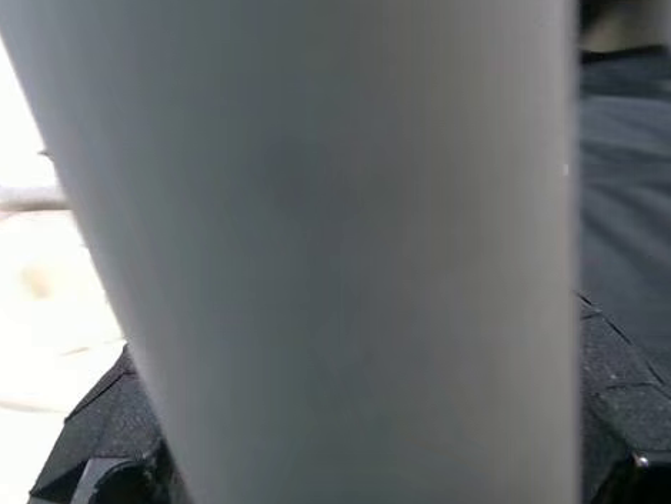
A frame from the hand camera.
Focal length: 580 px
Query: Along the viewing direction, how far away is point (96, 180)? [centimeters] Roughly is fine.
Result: Somewhere near 5 centimeters.
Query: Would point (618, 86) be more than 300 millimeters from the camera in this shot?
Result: yes
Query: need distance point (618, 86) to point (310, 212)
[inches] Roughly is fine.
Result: About 26 inches apart.
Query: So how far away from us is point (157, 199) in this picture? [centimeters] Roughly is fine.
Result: It's roughly 5 centimeters from the lens.
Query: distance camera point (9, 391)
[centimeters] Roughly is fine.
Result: Depth: 26 centimeters.
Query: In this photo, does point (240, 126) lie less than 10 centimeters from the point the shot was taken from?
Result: yes
